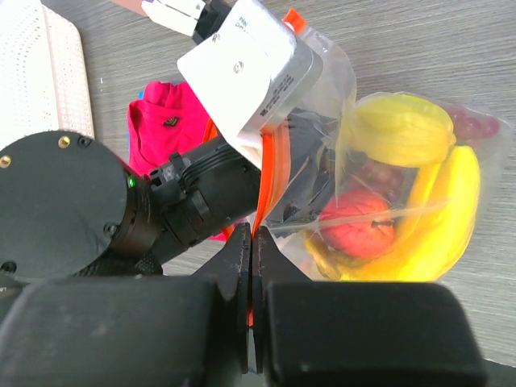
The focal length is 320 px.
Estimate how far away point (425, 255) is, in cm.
30.3
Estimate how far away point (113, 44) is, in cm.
56.2
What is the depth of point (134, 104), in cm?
45.1
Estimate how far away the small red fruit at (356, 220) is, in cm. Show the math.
Real size ≈ 6.8 cm
Edge pixels: (353, 190), (360, 257)
Size in the image = √((360 - 353)² + (257 - 190)²) = 67 px
Distance = focal length · real size / size in the image = 320 · 6.8 / 67 = 32.5 cm
